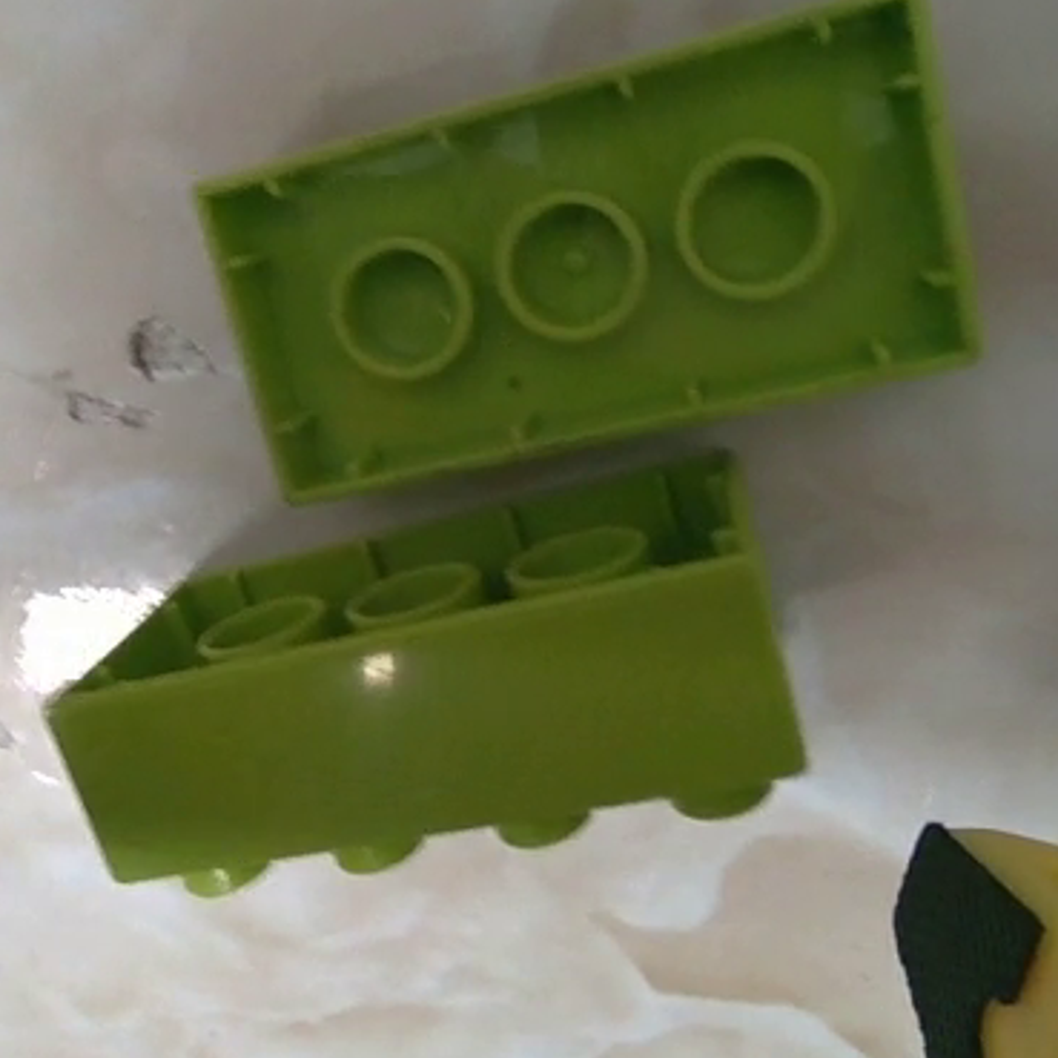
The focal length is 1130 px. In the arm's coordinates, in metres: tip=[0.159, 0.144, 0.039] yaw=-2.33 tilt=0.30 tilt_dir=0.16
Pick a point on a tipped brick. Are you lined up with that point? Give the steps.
Tipped brick: at (428, 695)
Spot straight below the gripper: (441, 871)
Error right in the picture ≈ 0.000 m
Error up in the picture ≈ 0.016 m
Picture right, in the arm's axes = (cos(yaw), sin(yaw)) = (cos(-2.33), sin(-2.33)) = (-0.688, -0.725)
Picture up, in the arm's axes = (-sin(yaw), cos(yaw)) = (0.725, -0.688)
Move = error right × picture right + error up × picture up = 0.000 × (-0.688, -0.725) + 0.016 × (0.725, -0.688) = (0.012, -0.011) m
Goal = tip + move = (0.159, 0.144) + (0.012, -0.011) = (0.171, 0.133) m
Length of the move = √(0.012² + (-0.011)²) = 0.016 m
Lined up (within 0.02 m)? 0.016 < 0.02, so yes
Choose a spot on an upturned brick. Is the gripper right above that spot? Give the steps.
Upturned brick: at (597, 245)
Spot straight below the gripper: (441, 871)
Error right in the picture ≈ 0.010 m
Error up in the picture ≈ 0.051 m
Picture right, in the arm's axes = (cos(yaw), sin(yaw)) = (cos(-2.33), sin(-2.33)) = (-0.688, -0.725)
Picture up, in the arm's axes = (-sin(yaw), cos(yaw)) = (0.725, -0.688)
Move = error right × picture right + error up × picture up = 0.010 × (-0.688, -0.725) + 0.051 × (0.725, -0.688) = (0.030, -0.042) m
Goal = tip + move = (0.159, 0.144) + (0.030, -0.042) = (0.189, 0.102) m
Length of the move = √(0.030² + (-0.042)²) = 0.052 m
Lined up (within 0.02 m)? 0.052 ≥ 0.02, so no
